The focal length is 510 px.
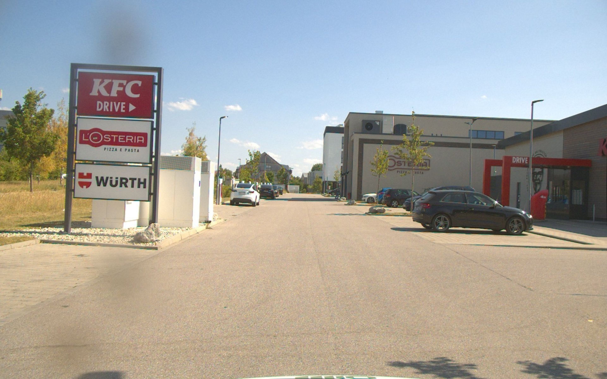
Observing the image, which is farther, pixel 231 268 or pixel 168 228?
pixel 168 228

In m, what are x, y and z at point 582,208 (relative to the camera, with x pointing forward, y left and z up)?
(30.34, -16.30, -1.28)

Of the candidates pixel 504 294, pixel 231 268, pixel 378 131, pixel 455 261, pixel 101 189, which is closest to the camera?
pixel 504 294

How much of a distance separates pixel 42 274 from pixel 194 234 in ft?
24.5

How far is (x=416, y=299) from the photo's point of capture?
7162 millimetres

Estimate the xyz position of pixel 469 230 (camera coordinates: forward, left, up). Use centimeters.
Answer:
(1866, -588, -154)

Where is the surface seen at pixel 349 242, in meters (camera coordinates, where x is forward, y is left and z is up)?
(13.63, -1.10, -1.43)

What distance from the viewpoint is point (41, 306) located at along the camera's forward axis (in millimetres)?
6530

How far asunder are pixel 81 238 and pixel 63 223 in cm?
395

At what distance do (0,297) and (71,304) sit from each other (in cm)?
121

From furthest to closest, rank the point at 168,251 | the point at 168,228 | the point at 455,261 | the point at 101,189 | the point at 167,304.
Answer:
the point at 168,228
the point at 101,189
the point at 168,251
the point at 455,261
the point at 167,304

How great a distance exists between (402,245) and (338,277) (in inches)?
181

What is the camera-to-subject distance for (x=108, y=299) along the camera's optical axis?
6.92 meters

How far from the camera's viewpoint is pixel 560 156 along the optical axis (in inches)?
1341

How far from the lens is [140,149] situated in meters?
13.5

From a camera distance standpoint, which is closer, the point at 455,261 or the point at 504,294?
the point at 504,294

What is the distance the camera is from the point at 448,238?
15309mm

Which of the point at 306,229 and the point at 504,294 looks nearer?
the point at 504,294

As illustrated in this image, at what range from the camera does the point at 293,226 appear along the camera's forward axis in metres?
18.9

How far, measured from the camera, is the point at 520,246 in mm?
13522

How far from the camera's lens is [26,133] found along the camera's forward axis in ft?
91.4

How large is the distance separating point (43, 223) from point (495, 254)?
13506 mm

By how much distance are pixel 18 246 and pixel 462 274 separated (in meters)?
9.32
